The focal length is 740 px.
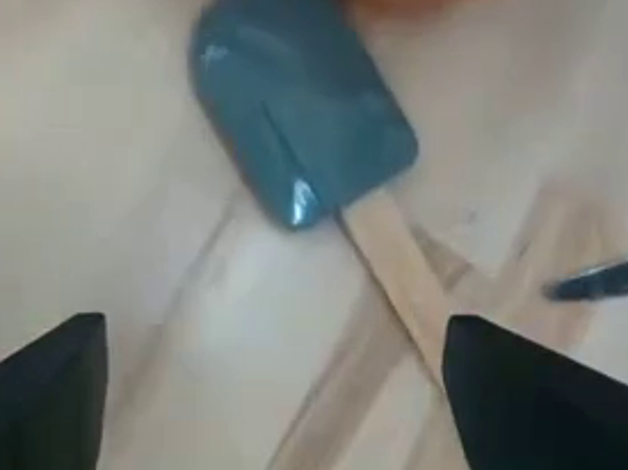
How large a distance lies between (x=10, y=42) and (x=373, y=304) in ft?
0.50

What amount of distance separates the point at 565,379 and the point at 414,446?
19.0 cm

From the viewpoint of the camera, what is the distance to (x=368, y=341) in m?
0.27

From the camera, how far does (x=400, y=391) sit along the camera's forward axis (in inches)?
10.58

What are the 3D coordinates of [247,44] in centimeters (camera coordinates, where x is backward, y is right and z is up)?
(-25.7, -2.4, 6.7)

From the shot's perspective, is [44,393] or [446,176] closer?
[44,393]

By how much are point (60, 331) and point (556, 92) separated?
0.840 feet

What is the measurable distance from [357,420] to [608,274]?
0.387ft

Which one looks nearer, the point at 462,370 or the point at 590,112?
the point at 462,370

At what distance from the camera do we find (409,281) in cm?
27.3

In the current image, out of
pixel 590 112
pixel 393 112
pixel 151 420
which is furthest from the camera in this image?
pixel 590 112

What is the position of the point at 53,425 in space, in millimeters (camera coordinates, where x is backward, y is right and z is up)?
(-78, -28, -21)

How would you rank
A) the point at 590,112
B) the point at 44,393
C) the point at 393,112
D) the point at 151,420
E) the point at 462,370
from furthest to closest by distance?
the point at 590,112 → the point at 393,112 → the point at 151,420 → the point at 462,370 → the point at 44,393

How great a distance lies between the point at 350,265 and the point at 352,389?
0.140 feet

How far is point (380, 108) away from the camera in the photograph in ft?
0.89

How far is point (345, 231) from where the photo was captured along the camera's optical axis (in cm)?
26.6

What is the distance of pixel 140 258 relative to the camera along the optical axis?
0.24 meters

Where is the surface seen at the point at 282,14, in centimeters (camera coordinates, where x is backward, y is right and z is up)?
(-26.2, -1.2, 7.8)

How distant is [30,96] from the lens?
23.1cm

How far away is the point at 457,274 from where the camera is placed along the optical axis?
0.28 m

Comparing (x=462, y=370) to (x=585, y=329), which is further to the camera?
(x=585, y=329)

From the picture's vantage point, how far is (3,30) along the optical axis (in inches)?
9.03

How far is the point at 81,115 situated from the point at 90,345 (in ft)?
0.53
